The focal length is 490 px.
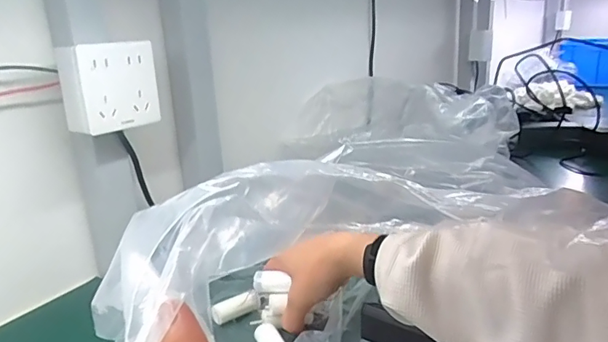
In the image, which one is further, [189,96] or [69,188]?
[189,96]

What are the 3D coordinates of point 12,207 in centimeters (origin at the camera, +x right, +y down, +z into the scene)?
(-32.8, 4.1, 55.3)

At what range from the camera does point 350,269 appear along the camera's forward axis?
43.8cm

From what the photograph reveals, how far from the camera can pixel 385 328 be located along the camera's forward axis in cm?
37.9

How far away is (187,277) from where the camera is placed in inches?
5.69

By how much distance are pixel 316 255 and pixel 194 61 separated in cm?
32.2

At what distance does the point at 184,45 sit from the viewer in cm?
61.6

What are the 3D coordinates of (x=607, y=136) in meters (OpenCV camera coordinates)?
(0.602, -0.069, 0.973)

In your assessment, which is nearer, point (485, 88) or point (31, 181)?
point (31, 181)

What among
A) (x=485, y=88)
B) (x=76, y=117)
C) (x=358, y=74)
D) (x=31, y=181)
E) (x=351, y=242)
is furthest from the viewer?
(x=358, y=74)

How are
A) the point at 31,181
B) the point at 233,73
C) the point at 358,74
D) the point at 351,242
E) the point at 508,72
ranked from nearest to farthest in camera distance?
the point at 351,242, the point at 31,181, the point at 233,73, the point at 358,74, the point at 508,72

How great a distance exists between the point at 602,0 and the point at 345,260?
2.383m

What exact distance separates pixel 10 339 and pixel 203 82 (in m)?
0.366

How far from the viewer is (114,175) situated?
56.2 centimetres

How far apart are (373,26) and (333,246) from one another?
77.3cm

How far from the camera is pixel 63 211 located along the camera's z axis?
22.82 inches

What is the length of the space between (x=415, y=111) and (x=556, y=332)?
26.57 inches

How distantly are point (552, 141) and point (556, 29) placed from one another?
1.560 m

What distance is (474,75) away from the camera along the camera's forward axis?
58.14 inches

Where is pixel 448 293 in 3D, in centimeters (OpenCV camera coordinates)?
(9.2, 7.8, 31.2)

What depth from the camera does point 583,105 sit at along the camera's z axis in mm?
1502

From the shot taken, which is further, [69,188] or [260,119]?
[260,119]

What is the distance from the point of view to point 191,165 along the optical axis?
2.208ft
